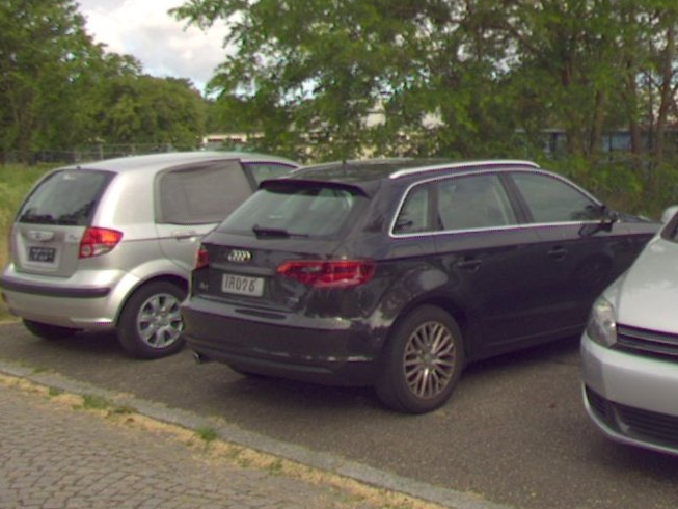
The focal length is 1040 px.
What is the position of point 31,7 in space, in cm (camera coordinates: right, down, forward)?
(-1700, -1359, 6110)

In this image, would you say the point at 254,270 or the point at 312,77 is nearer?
the point at 254,270

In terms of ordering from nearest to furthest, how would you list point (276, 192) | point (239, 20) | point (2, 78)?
point (276, 192) → point (239, 20) → point (2, 78)

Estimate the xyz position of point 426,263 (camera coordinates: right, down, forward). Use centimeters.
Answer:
(51, 5, 602)

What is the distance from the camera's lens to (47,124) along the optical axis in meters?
61.4

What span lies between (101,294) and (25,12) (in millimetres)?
59214

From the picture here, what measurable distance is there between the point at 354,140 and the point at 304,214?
4584 mm

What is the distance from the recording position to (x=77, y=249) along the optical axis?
8.01 meters

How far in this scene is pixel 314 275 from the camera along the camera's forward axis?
5.91 m

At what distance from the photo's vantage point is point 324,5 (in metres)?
11.9

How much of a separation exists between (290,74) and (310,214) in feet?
15.1

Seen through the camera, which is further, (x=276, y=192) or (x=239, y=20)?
(x=239, y=20)

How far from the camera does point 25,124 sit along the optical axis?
6308cm

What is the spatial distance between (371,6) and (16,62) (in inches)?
2099

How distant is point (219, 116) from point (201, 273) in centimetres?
800

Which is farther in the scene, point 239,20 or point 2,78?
point 2,78

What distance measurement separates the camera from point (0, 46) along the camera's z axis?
59.9 meters

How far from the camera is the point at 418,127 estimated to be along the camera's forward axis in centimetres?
1104

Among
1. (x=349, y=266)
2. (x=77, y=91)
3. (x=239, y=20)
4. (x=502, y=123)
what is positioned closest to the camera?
(x=349, y=266)

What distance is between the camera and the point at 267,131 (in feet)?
43.4

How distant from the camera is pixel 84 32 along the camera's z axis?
6320cm

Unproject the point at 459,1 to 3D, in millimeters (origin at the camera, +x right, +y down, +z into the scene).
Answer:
(1804, -3706, 15352)

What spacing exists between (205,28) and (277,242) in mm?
5508
